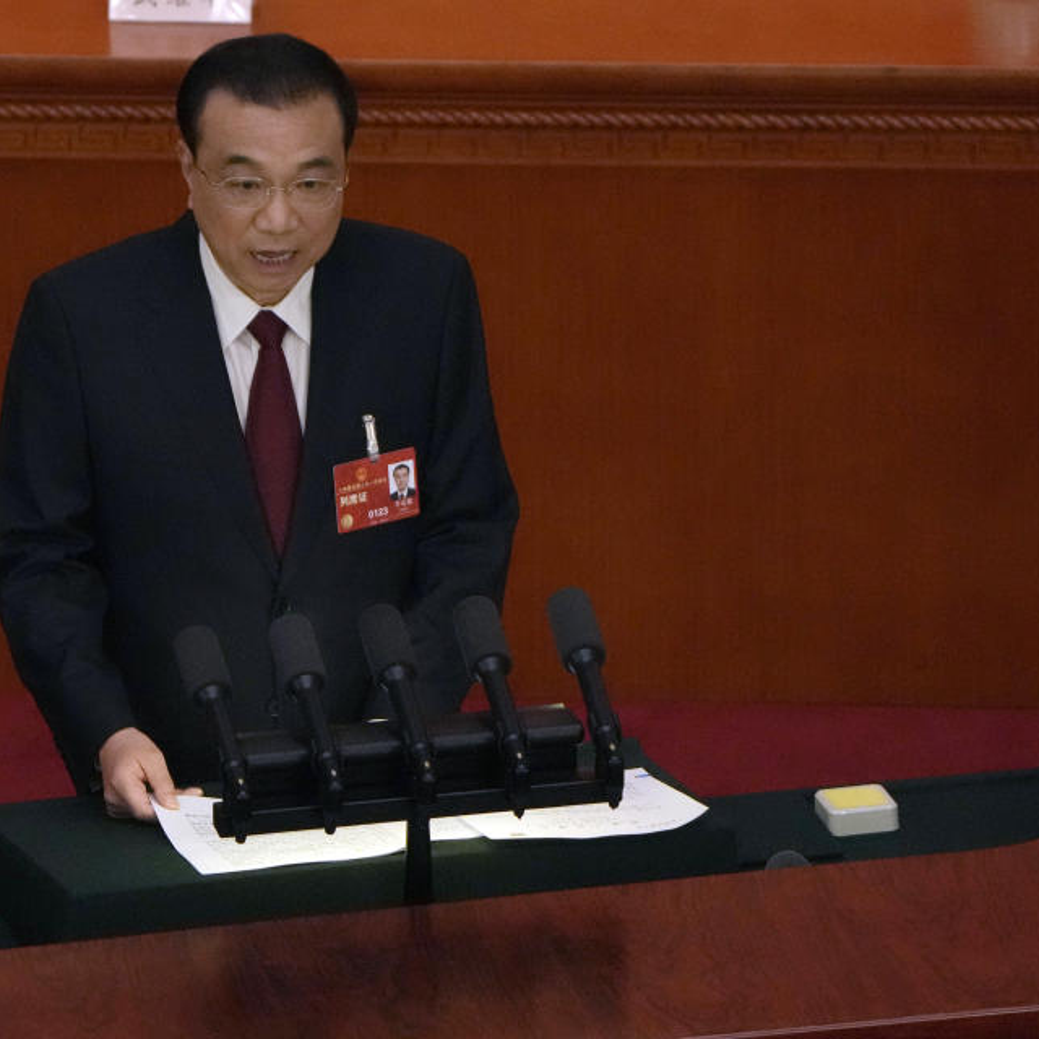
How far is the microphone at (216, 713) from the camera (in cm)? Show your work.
Edge pixels: (189, 627), (246, 838)
Physical span parallel to the image plane ≈ 18.0 cm
Apparent span = √((246 - 189)² + (838 - 627)²) = 219 px
Focal length ≈ 11810 px
Distance from the camera = focal length × physical span / apparent span = 11810 × 18.0 / 219 = 970.7 cm
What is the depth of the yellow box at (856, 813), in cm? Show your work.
Edge pixels: (817, 815), (898, 806)
Physical span parallel to the image plane ≈ 7.2 cm
Apparent span = √((898 - 817)² + (815 - 806)²) = 81 px
Distance from the camera = focal length × physical span / apparent span = 11810 × 7.2 / 81 = 1049.8 cm
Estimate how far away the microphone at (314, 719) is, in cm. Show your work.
Edge pixels: (284, 614), (336, 828)
Physical span parallel to the image plane ≈ 18.1 cm
Apparent span = √((336 - 284)² + (828 - 614)²) = 220 px
Distance from the camera = focal length × physical span / apparent span = 11810 × 18.1 / 220 = 971.6 cm
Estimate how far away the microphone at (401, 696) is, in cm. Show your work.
Edge pixels: (373, 607), (433, 801)
Physical span parallel to the image plane ≈ 16.7 cm
Apparent span = √((433 - 373)² + (801 - 607)²) = 203 px
Distance from the camera = focal length × physical span / apparent span = 11810 × 16.7 / 203 = 971.6 cm
